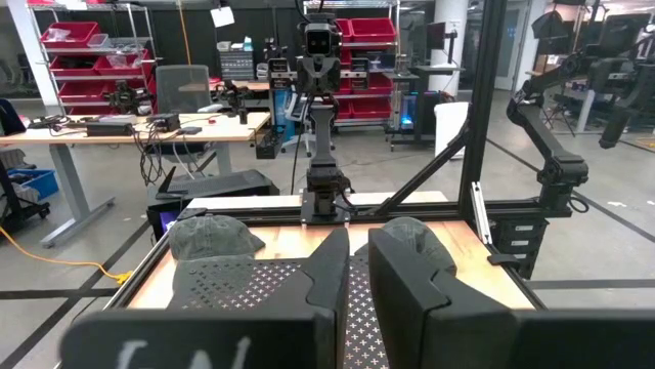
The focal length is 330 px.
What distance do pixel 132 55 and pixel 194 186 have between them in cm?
304.8

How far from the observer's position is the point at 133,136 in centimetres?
197.9

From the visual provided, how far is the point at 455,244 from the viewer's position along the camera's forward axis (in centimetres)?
75.8

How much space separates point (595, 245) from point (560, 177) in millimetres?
1954

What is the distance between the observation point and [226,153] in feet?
7.47

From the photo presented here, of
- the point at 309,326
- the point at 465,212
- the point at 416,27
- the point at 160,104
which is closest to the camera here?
the point at 309,326

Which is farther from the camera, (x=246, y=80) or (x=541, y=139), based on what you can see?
(x=246, y=80)

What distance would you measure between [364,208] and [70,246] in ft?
8.02

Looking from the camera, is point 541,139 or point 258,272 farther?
point 541,139

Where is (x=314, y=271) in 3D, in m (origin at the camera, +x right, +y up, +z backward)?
(-0.004, -0.019, -0.075)

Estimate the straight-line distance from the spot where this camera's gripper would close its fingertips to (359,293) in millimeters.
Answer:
535

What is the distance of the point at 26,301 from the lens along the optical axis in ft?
6.00

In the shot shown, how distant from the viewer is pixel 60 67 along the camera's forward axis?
3.56 m

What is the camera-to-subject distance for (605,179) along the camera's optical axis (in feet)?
10.69

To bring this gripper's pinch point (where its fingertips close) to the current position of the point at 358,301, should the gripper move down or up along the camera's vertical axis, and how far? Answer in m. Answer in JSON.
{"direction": "down", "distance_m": 0.185}

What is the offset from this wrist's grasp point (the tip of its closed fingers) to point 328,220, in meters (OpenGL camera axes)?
(-0.016, -0.063, -0.719)

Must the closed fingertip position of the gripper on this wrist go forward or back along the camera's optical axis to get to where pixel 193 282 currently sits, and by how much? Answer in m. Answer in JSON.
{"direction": "forward", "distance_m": 0.513}

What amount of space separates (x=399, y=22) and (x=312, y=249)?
3735mm

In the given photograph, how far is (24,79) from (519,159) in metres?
6.54

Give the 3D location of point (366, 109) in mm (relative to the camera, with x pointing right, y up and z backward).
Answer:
(478, 1025, -4324)

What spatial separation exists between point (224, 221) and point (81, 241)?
2.33 meters

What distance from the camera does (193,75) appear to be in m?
2.87

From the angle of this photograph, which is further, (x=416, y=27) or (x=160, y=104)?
(x=416, y=27)

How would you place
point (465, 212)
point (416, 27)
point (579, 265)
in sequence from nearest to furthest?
point (465, 212) < point (579, 265) < point (416, 27)

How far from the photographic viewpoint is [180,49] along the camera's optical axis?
4334 mm

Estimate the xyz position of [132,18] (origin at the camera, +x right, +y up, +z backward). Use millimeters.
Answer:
(-2380, 2031, -3946)

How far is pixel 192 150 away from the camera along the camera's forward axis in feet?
8.32
